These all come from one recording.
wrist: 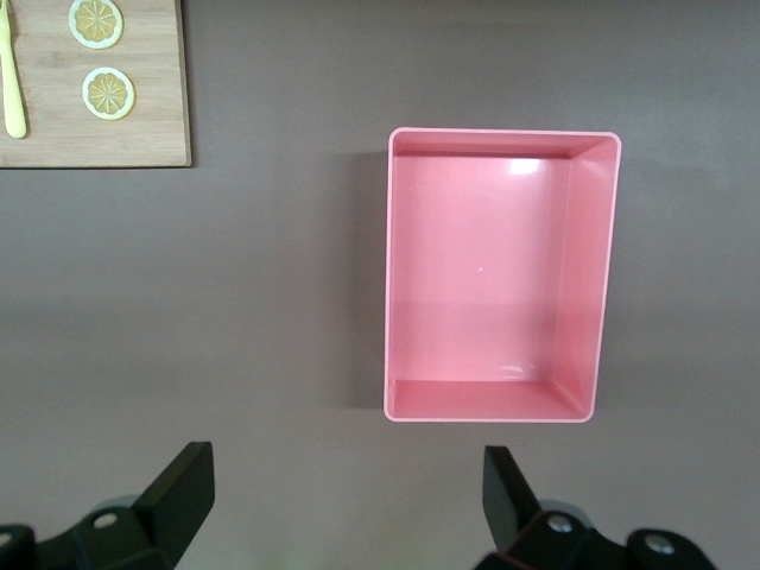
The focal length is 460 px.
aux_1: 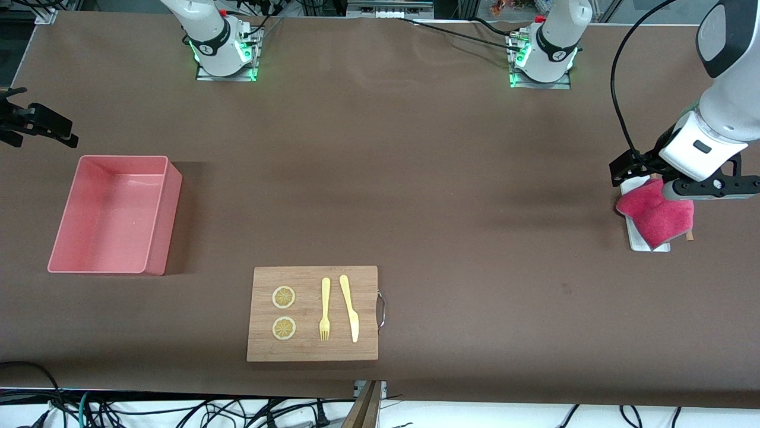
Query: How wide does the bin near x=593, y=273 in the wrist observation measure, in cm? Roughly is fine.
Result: roughly 26 centimeters
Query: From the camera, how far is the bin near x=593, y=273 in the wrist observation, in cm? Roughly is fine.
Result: roughly 52 centimeters
